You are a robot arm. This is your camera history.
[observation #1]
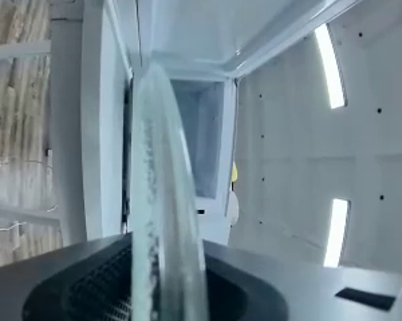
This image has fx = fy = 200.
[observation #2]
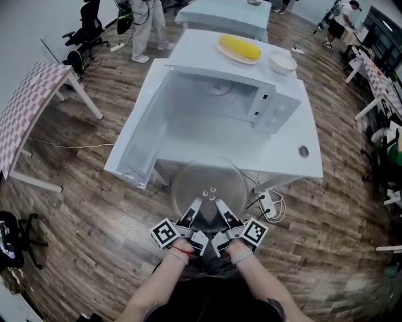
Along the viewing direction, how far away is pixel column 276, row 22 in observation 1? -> ~0.215 m
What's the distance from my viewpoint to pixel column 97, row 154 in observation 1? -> ~0.210 m
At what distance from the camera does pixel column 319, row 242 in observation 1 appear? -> ~2.794 m
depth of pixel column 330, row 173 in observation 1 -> ~2.794 m
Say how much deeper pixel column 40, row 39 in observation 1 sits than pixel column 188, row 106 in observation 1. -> ~0.250 m
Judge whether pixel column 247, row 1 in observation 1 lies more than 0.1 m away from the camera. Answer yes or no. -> yes
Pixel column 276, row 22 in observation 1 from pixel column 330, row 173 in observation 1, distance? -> ~3.133 m
